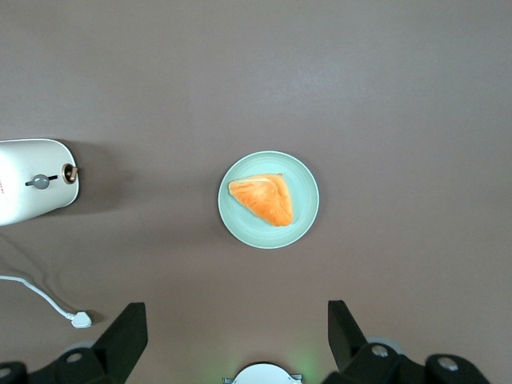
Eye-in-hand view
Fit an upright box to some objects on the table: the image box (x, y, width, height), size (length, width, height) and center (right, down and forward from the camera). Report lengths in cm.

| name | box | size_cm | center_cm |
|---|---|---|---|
| light green plate | [218, 151, 101, 98] | [19.8, 19.3, 1.5] | [2.6, 1.7, 62.5] |

